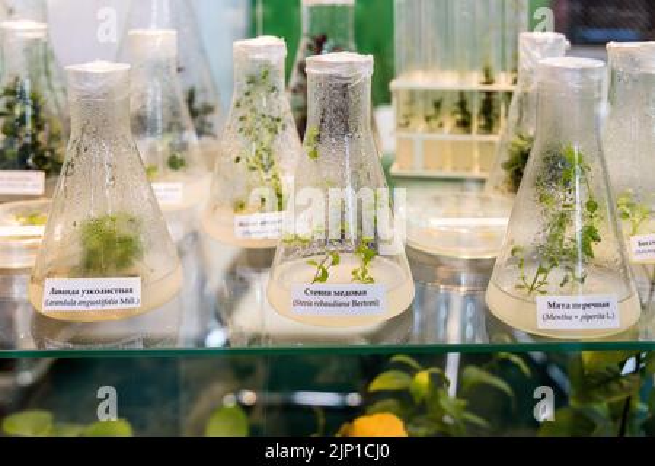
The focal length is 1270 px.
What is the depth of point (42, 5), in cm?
87.7
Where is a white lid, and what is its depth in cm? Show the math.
Pixel: (341, 64)
Endpoints: (306, 64), (371, 64)
Apparent span = 371 − 306 = 65 px
True span ≈ 3.5 cm
Distance from the camera = focal length × true span ÷ apparent span = 1270 × 3.5 ÷ 65 = 68.4 cm
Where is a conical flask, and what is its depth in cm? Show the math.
Pixel: (565, 220)
Endpoints: (562, 337), (568, 57)
Apparent span = √((568 − 562)² + (337 − 57)²) = 280 px
True span ≈ 15.2 cm
Distance from the camera = focal length × true span ÷ apparent span = 1270 × 15.2 ÷ 280 = 68.9 cm
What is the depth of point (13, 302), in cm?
72.7
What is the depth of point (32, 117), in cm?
85.0
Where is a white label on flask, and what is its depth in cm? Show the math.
Pixel: (92, 294)
Endpoints: (44, 296), (140, 291)
Apparent span = √((140 − 44)² + (296 − 291)²) = 96 px
True span ≈ 5.3 cm
Distance from the camera = focal length × true span ÷ apparent span = 1270 × 5.3 ÷ 96 = 70.1 cm
